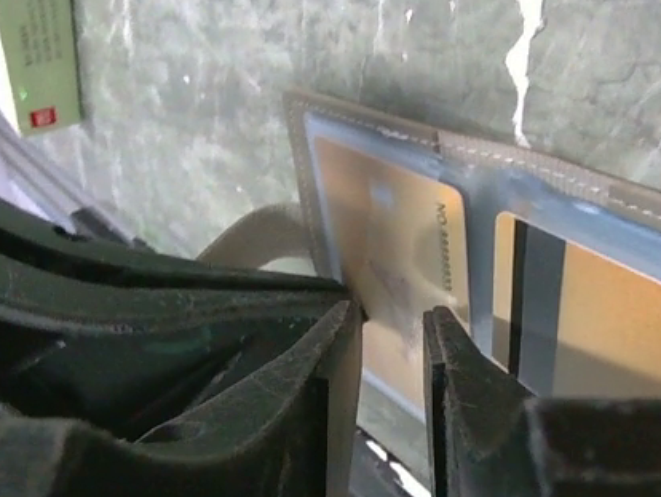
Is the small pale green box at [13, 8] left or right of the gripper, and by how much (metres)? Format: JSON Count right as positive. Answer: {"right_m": -0.171}
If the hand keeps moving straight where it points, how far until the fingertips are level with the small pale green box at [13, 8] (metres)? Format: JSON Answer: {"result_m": 0.165}
